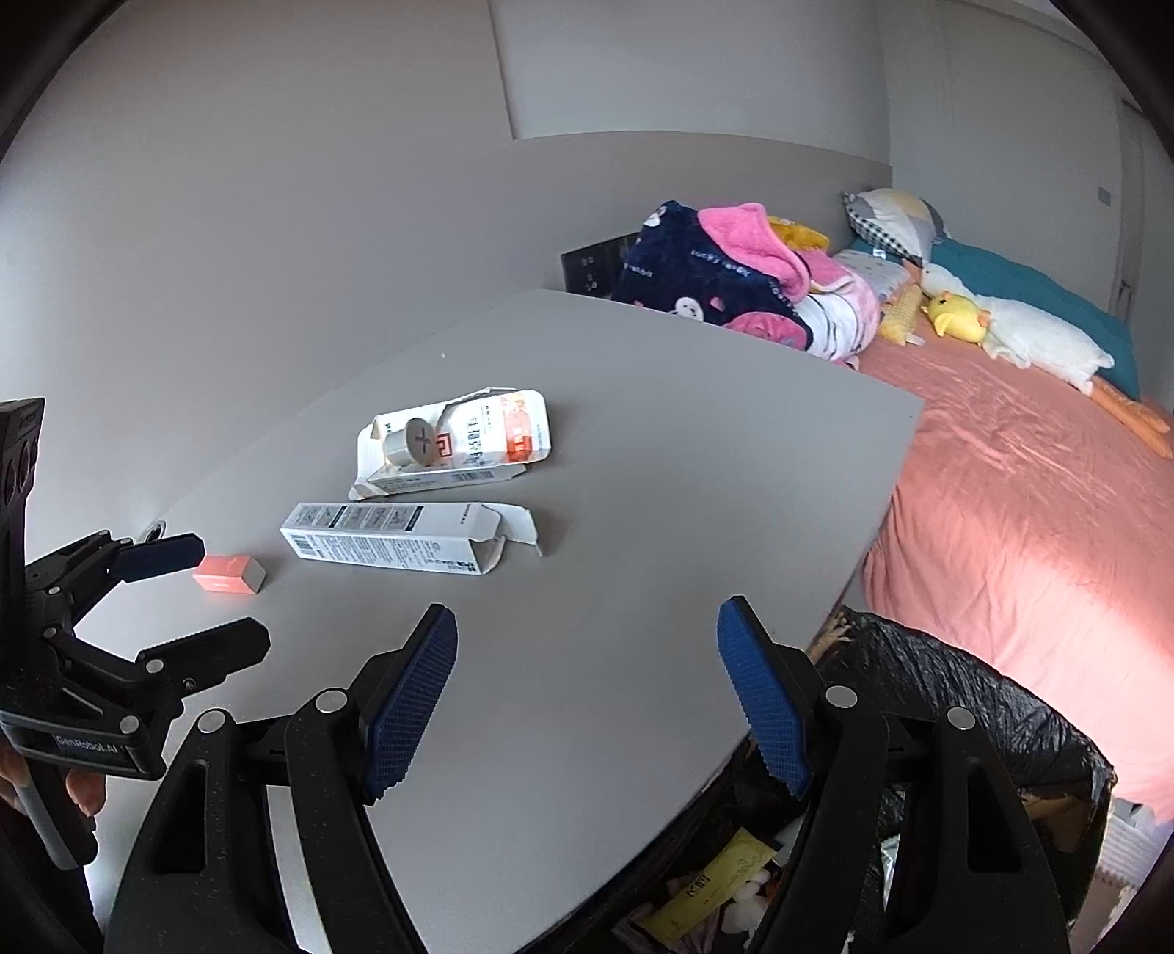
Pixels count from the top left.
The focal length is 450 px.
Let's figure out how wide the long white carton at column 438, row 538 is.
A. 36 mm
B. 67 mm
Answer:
A
